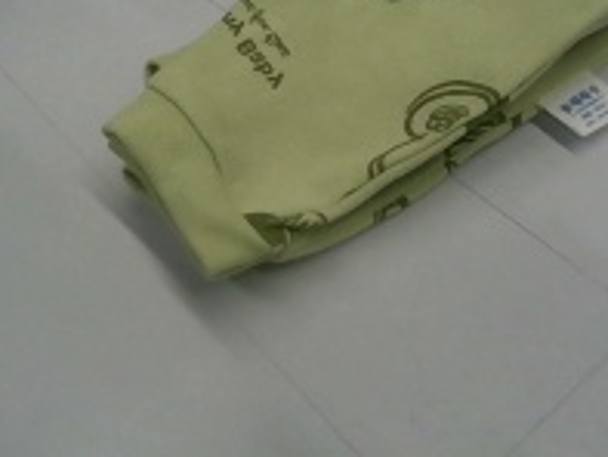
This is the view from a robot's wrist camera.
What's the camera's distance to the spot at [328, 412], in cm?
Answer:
20.1 cm
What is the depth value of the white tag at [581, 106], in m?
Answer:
0.247 m
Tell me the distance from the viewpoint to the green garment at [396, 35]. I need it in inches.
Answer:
9.6 in
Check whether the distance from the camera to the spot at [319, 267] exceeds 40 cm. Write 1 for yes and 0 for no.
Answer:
0
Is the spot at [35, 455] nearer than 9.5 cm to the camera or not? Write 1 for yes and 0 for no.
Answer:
0
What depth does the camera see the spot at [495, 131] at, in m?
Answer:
0.243 m
